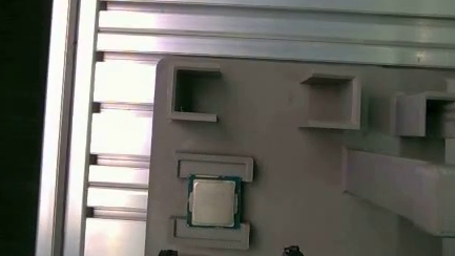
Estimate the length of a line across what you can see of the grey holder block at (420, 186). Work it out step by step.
Physical size ≈ 2.7 cm
Edges: (415, 224), (424, 161)
Apparent size = √((424 - 415)² + (224 - 161)²) = 64 px
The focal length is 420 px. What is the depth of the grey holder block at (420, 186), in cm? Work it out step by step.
Distance from the camera = focal length × physical size / apparent size = 420 × 2.7 / 64 = 17.7 cm
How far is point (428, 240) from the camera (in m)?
0.30
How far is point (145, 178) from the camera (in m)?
0.32
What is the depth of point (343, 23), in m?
0.32
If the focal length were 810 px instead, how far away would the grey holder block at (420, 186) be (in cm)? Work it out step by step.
Distance from the camera = focal length × physical size / apparent size = 810 × 2.7 / 64 = 34.2 cm
